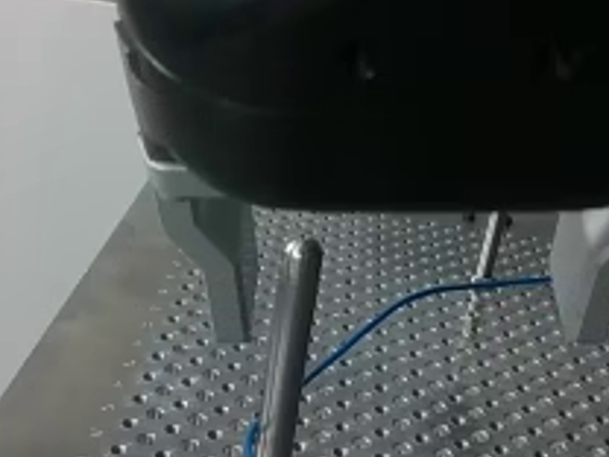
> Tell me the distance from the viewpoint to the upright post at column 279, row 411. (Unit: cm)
About 26.8 cm.
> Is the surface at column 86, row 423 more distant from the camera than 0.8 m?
No.
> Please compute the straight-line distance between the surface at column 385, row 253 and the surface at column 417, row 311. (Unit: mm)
About 82 mm.
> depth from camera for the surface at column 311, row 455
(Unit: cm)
About 41.1 cm.
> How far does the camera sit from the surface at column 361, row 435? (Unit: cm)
About 43.0 cm.
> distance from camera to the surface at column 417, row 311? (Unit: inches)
About 21.9 in.
